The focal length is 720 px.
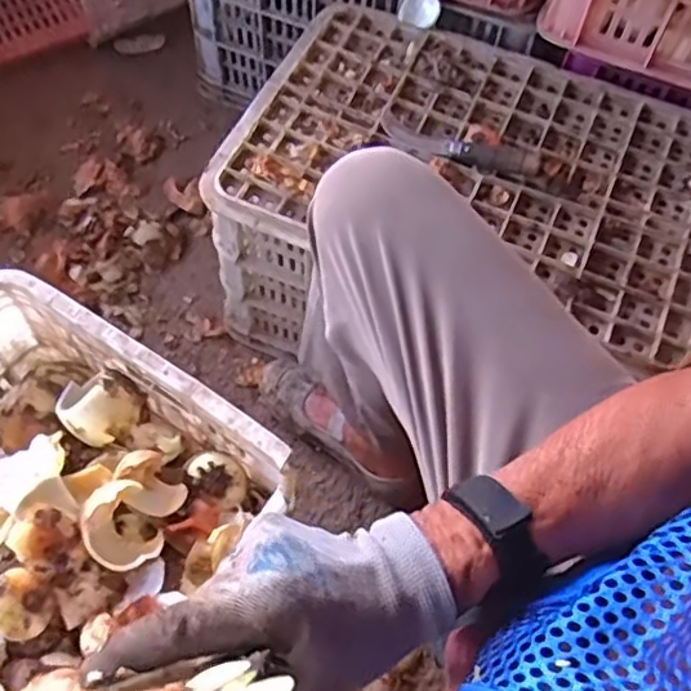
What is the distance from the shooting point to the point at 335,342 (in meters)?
0.551

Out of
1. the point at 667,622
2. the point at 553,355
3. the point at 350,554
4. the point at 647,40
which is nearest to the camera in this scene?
the point at 667,622

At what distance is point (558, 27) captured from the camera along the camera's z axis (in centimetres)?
80.3

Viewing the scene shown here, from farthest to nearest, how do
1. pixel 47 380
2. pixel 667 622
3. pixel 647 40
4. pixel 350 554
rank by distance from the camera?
pixel 647 40
pixel 47 380
pixel 350 554
pixel 667 622

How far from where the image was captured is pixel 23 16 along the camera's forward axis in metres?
1.262

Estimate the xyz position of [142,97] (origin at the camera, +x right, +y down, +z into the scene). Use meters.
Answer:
(-0.329, -0.402, 1.172)

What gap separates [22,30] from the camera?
1.245 meters

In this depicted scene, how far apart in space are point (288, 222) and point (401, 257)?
0.260 m

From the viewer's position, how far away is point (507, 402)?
46.1cm

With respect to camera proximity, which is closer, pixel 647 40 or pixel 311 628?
pixel 311 628

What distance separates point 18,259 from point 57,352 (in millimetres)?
338

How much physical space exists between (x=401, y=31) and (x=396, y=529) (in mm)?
683

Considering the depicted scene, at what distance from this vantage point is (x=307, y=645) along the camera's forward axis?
292 millimetres

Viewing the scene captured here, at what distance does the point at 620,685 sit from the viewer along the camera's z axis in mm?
270

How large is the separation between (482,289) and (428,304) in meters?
0.036

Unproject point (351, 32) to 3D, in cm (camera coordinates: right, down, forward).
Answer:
(0.7, -37.1, 86.0)

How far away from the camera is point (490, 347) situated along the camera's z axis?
0.463 m

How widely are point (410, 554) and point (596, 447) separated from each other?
11.0 cm

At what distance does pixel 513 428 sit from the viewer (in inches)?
18.17

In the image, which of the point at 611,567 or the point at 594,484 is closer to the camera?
the point at 611,567

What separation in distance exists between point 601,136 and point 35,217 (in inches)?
30.37

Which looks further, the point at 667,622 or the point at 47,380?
the point at 47,380

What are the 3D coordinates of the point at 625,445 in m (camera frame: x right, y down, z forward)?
(0.140, 0.050, 0.362)
